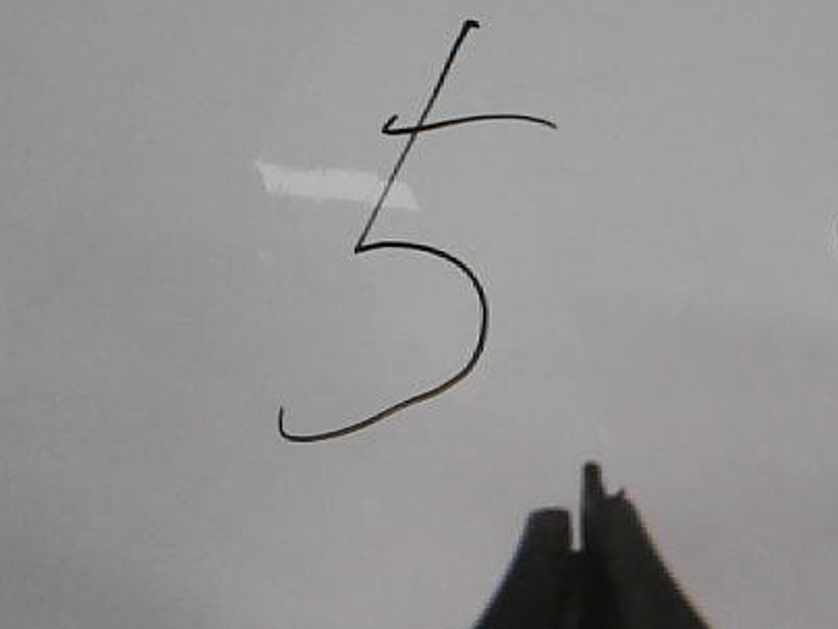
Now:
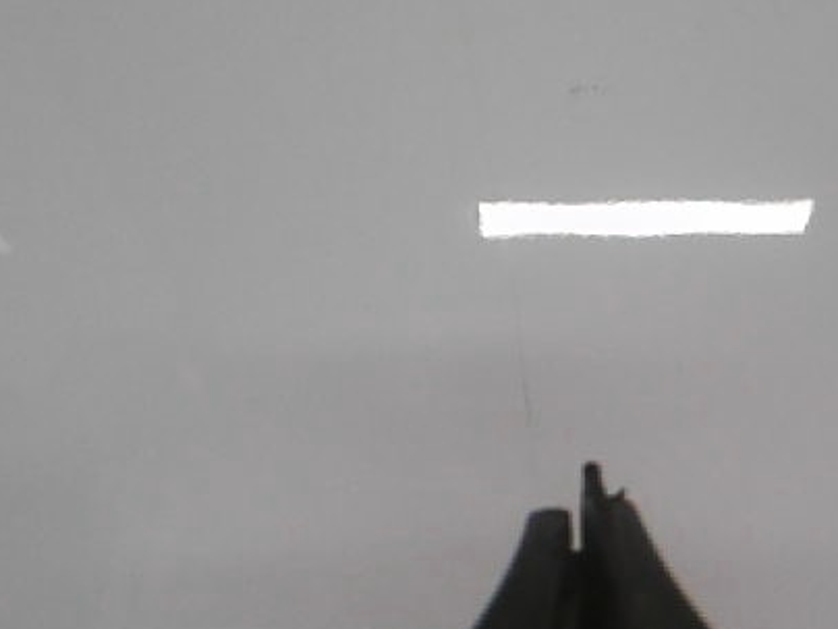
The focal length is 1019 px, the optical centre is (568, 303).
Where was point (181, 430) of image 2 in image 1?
hidden
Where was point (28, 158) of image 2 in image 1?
[579, 362]
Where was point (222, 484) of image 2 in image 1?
out of view
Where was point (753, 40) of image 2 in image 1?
out of view
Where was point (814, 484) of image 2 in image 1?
out of view
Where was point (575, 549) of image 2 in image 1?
on the gripper
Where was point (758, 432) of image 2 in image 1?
out of view
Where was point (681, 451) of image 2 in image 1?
out of view
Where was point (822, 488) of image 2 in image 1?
out of view
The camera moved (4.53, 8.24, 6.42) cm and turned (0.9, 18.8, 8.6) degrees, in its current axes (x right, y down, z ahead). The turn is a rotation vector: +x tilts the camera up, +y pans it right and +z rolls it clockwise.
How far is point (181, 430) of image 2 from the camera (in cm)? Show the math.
In image 1: hidden, so can't triangulate
Depth by eye ≈ 31.3 cm
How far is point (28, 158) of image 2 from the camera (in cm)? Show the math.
In image 1: (579, 362)
Lens distortion: small
Corrected for the turn = (579, 362) rotated by (-0.9, -18.8, -8.6) degrees = (245, 405)
Shift in y = 405 − 158 = 247 px
Pixels from centre = 405 − 303 = 102 px
Depth = (focal length × move down − pixels from centre × move ahead) / shift = (1019 × 8.24 − 102 × 6.42) / 247 = (8396.56 − 654.84) / 247 = 7741.72 / 247 = 31.3 cm
